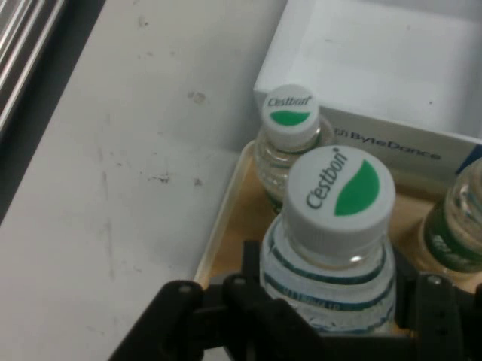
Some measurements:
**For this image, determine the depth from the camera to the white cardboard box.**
442 millimeters.

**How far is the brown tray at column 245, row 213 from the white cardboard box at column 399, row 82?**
195 millimeters.

